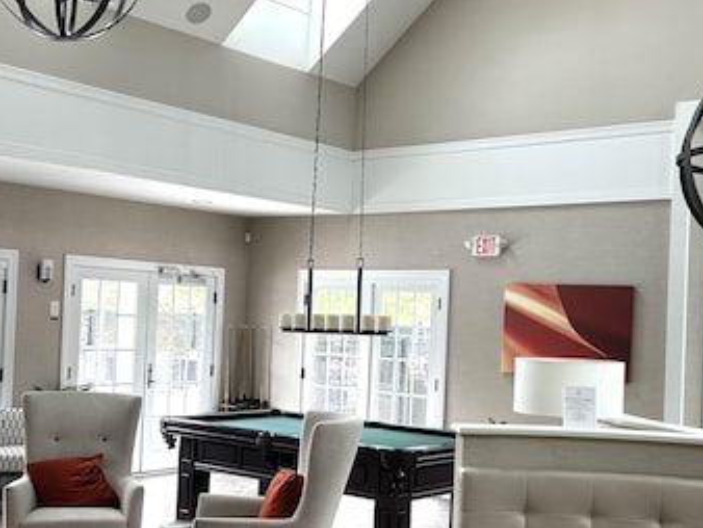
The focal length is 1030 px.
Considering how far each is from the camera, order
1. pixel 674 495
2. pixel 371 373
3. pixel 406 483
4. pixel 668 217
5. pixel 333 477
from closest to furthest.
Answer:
pixel 674 495 < pixel 333 477 < pixel 406 483 < pixel 668 217 < pixel 371 373

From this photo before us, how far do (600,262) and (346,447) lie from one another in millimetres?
3498

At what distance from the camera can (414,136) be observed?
8.92 meters

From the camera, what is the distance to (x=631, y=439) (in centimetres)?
359

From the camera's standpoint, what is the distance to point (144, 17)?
24.7ft

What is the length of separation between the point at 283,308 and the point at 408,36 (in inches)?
111

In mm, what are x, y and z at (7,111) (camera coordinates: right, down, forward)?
(-2204, -978, 6722)

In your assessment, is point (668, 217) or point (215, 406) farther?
point (215, 406)

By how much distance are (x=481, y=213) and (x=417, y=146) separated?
35.1 inches

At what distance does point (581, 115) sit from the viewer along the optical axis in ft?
25.7

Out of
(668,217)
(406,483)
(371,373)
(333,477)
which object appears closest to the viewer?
(333,477)

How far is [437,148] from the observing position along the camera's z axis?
8.69 metres

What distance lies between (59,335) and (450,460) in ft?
12.9

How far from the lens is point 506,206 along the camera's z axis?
8.20 metres

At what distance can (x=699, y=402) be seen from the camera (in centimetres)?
712

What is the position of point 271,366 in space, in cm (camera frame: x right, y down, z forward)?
(-77, 99, 990)

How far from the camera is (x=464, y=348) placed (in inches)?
331

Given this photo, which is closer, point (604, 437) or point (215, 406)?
point (604, 437)

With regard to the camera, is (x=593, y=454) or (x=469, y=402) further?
(x=469, y=402)

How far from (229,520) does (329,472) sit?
1.65 ft

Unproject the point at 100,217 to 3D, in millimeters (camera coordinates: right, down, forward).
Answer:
(-2105, -391, 8756)

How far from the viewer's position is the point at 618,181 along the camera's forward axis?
24.7 ft

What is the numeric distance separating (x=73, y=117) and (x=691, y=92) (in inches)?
169
